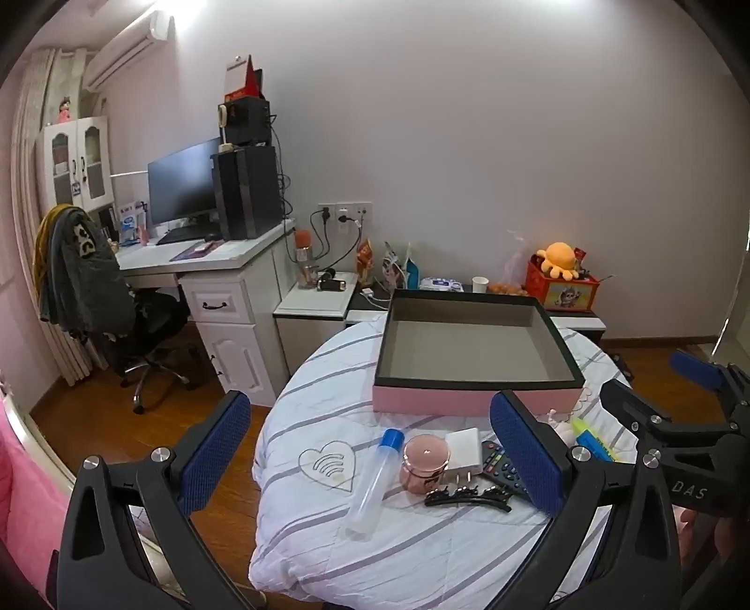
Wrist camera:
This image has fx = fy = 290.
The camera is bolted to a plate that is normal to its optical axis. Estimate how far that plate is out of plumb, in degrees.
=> 30
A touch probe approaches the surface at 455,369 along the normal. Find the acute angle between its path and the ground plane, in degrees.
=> 89
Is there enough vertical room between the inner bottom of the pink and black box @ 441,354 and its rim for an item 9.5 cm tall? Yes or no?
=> No
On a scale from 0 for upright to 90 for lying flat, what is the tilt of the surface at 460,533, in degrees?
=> 90
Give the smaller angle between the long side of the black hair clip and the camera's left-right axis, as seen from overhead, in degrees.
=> 13
